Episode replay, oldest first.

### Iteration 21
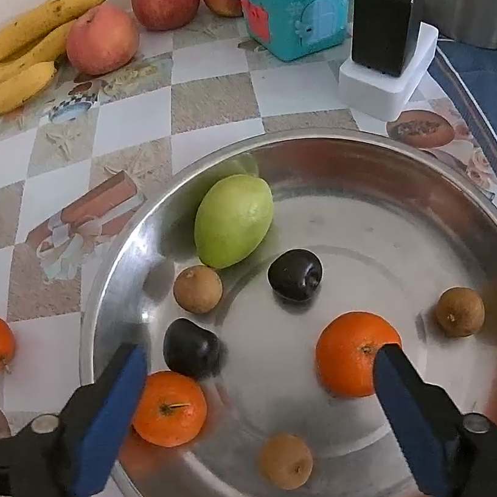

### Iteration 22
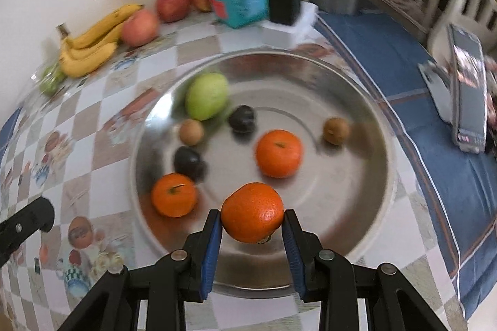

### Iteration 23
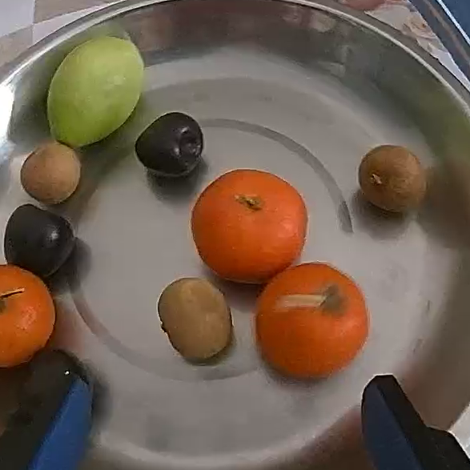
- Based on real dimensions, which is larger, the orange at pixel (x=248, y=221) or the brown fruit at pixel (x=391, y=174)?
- The orange.
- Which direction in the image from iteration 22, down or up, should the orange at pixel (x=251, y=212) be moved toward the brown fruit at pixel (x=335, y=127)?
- Up.
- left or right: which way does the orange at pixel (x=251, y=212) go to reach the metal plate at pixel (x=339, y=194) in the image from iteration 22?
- Right.
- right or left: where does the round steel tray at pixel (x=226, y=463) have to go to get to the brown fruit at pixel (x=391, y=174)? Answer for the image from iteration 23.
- Right.
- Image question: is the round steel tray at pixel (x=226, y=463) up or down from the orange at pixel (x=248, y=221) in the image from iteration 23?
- Down.
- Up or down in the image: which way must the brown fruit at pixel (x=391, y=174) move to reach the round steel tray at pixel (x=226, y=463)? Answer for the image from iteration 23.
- Down.
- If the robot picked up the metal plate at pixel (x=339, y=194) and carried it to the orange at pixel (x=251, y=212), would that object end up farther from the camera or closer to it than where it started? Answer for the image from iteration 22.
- Closer.
